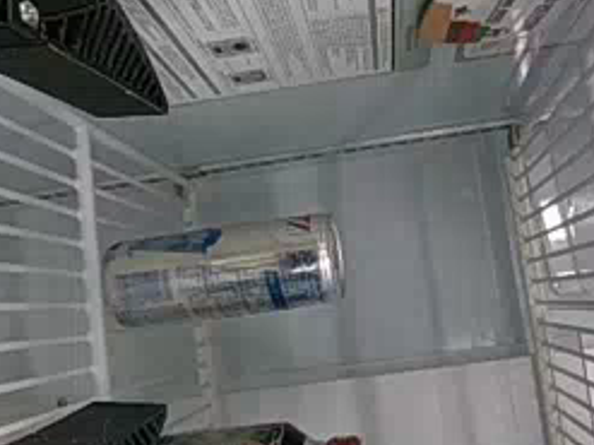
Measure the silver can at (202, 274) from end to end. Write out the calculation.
Actual size ~ 13.2 cm
Endpoints: (104, 288), (340, 256)
Apparent size = sqrt((340 - 104)**2 + (288 - 256)**2) = 238 px
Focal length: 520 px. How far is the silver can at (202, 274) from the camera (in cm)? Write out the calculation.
Depth = focal length * actual size / apparent size = 520 * 13.2 / 238 = 28.8 cm
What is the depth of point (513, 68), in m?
0.316
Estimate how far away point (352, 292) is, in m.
0.453
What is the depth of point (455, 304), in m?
0.445
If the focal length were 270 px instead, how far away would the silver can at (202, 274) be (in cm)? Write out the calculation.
Depth = focal length * actual size / apparent size = 270 * 13.2 / 238 = 15.0 cm
